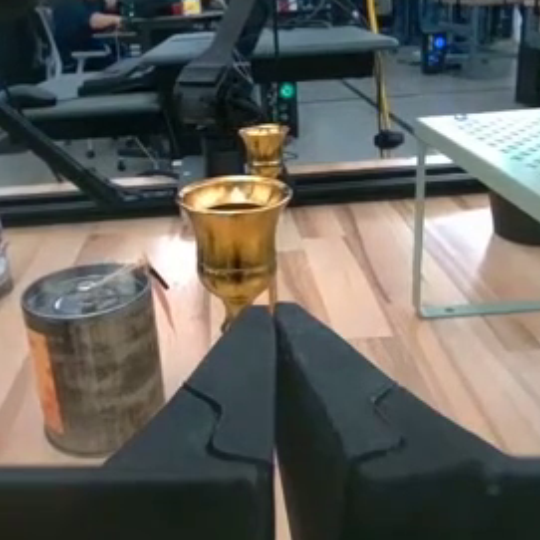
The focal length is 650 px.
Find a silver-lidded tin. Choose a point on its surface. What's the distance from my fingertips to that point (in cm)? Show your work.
Where the fingertips would meet: at (275, 332), depth ≈ 10.9 cm
Silver-lidded tin: at (88, 303), depth ≈ 35.0 cm
Forward = object depth - fingertip depth = 35.0 - 10.9 = 24.1 cm
Right of the fingertips ≈ -7.7 cm
Down from the fingertips ≈ 2.6 cm
Total distance = sqrt(forward^2 + right^2 + down^2) = sqrt(24.1^2 + (-7.7)^2 + 2.6^2) = 25.4 cm
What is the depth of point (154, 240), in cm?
69.4
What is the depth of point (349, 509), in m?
0.065
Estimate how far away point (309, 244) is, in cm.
65.0
